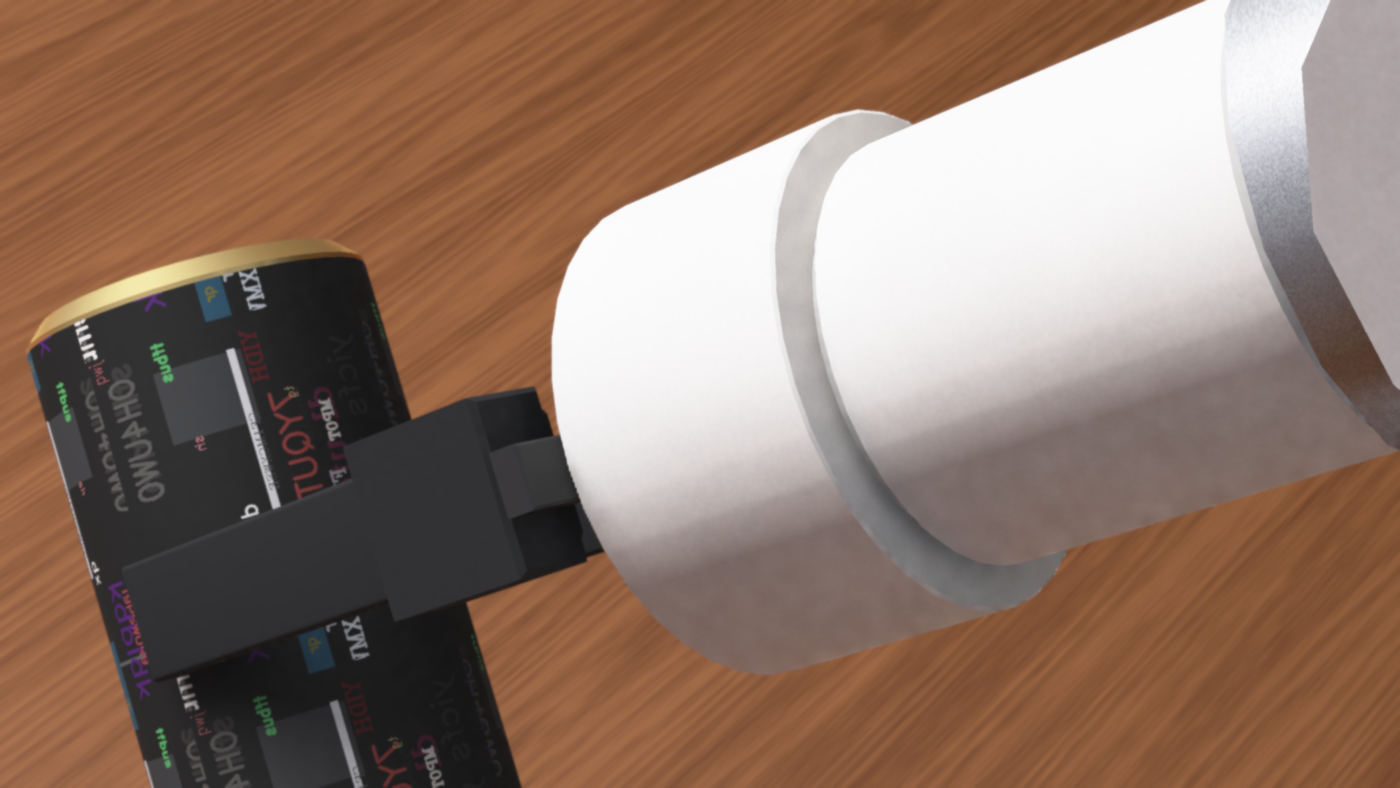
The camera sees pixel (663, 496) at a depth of 40.4 centimetres.
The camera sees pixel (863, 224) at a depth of 39.2 centimetres.
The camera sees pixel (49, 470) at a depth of 105.6 centimetres.
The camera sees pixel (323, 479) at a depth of 48.4 centimetres.
